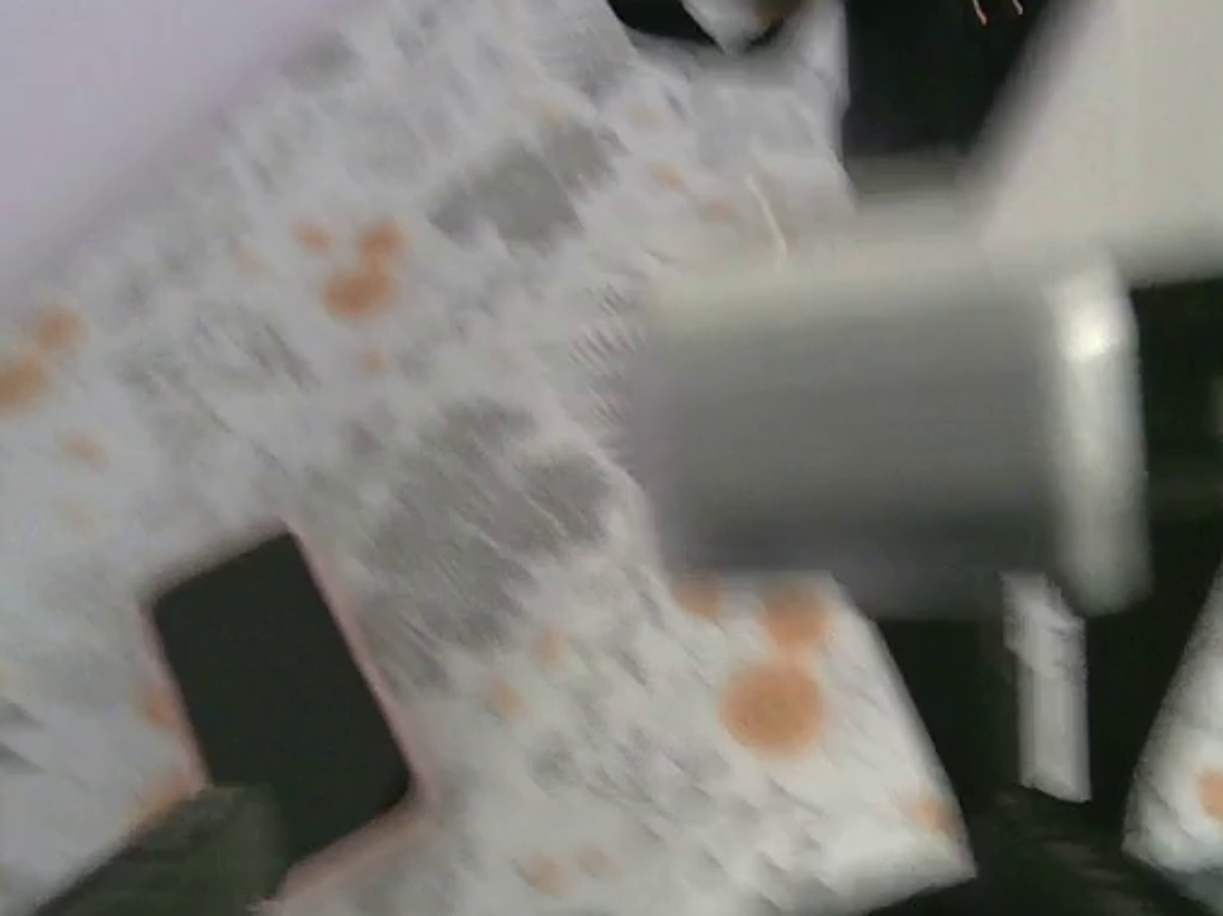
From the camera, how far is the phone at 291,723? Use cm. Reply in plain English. The phone at 291,723 lies at roughly 39.5 centimetres from the camera.
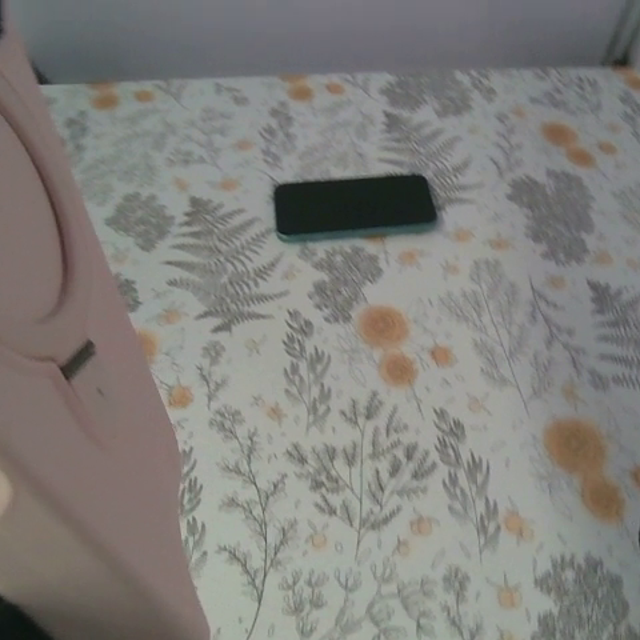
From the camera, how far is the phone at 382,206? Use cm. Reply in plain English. The phone at 382,206 lies at roughly 52.9 centimetres from the camera.
